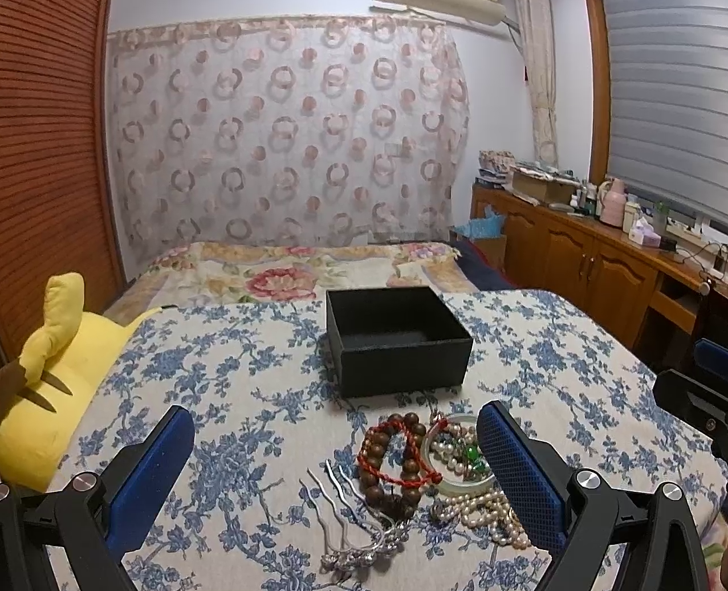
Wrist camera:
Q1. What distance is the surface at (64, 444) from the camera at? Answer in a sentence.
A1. The surface at (64, 444) sits about 33.0 cm away.

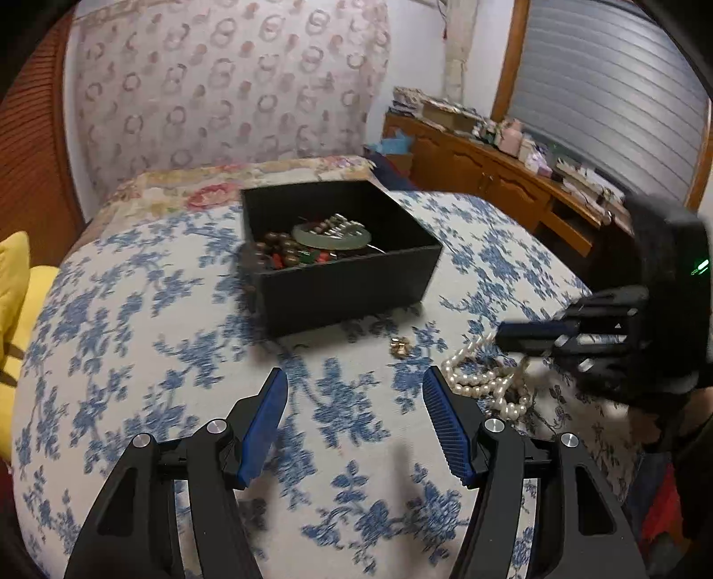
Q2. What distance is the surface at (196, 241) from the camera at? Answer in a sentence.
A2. The surface at (196, 241) sits about 24.6 cm away.

